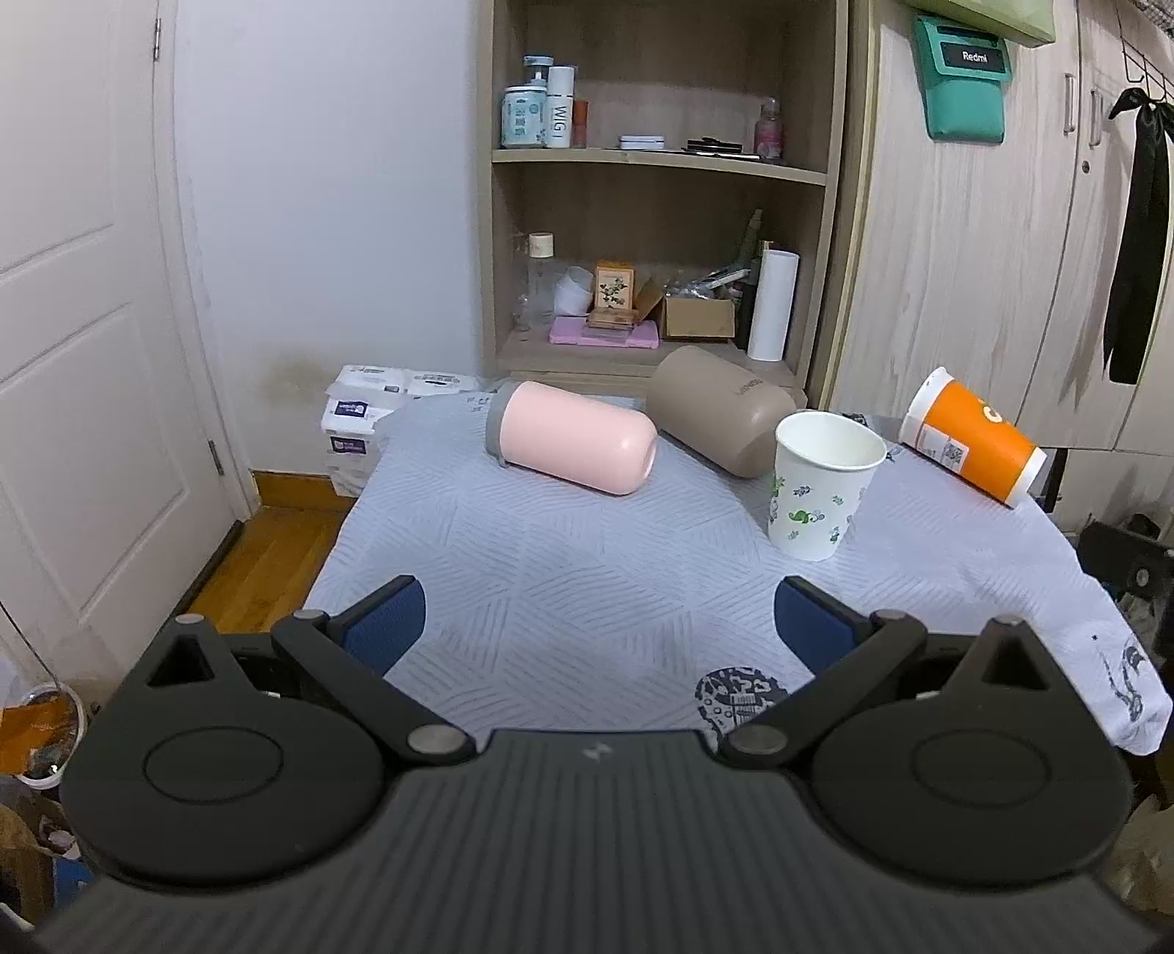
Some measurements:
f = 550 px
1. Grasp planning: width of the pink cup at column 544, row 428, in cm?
I'd say 6.0 cm.
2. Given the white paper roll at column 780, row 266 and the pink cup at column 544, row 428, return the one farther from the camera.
The white paper roll is farther.
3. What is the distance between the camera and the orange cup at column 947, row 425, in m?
0.414 m or so.
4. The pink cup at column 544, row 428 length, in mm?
About 122 mm.
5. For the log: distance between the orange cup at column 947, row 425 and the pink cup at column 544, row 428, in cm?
That's roughly 35.2 cm.
